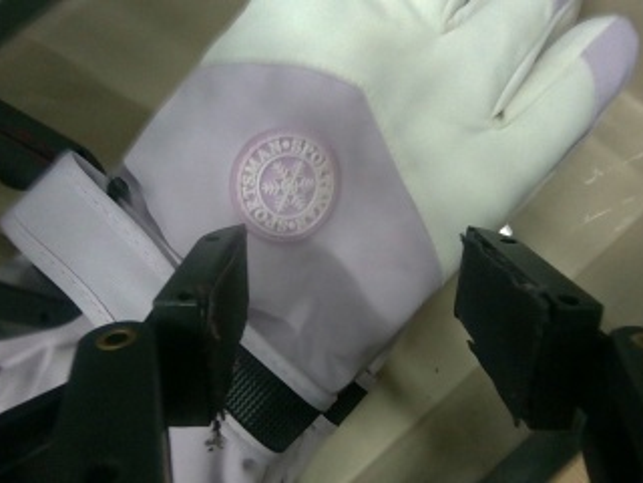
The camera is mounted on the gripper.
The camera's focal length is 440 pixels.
Q1. Kindly provide the distance between point <461, 176> and point <252, 200>. [inches] Reply in plain English.
A1. Estimated: 2.3 inches.

Q2. How far away from the viewer does point <151, 65> sit in inches? Reply in plain English.
A2. 7.1 inches from the camera.

Q3. Which lies at a shorter distance from the camera: point <153, 93> or point <356, 349>? Reply in plain English.
A3. Point <356, 349>, by the look of it.

Q4. In this image, is point <461, 176> over 10 inches away from the camera? Return a boolean.
A4. false

Q5. What's the depth to point <288, 35> in inches? Reply in plain English.
A5. 4.8 inches, roughly.

Q6. Point <151, 65> to point <153, 93>, how far in inches? Reply in plain English.
A6. Just about 0.5 inches.

